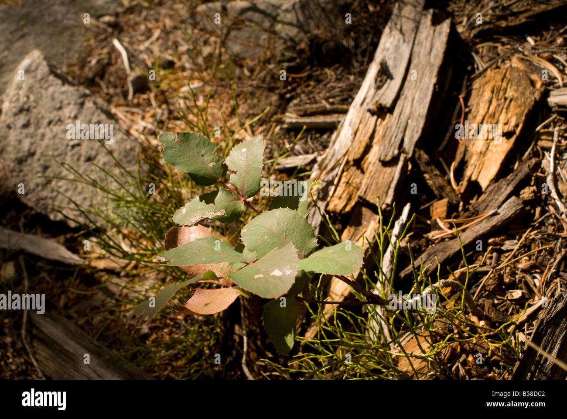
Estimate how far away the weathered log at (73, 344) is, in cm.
67.5
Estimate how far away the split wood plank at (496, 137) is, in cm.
65.1
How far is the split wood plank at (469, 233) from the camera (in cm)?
60.8
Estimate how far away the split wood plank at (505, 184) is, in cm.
62.3
